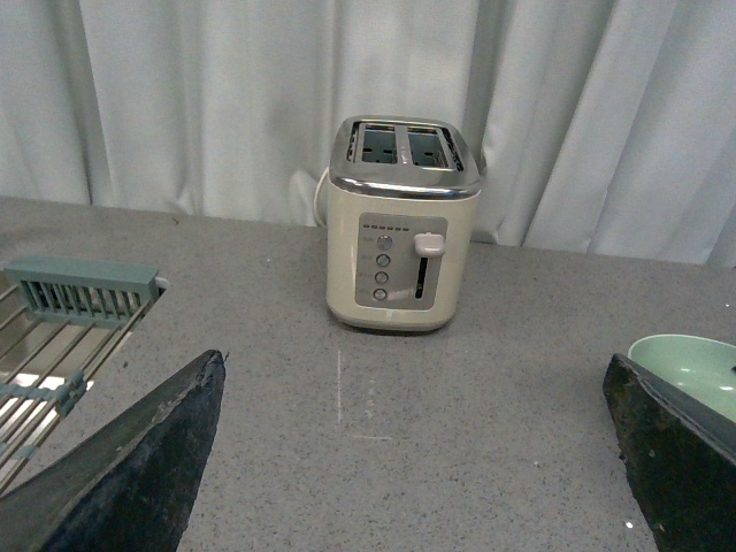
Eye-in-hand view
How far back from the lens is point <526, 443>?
16.2 inches.
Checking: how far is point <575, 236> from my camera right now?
27.5 inches.
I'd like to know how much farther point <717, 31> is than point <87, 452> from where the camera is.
18.5 inches.
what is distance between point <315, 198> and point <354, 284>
11.3 inches.
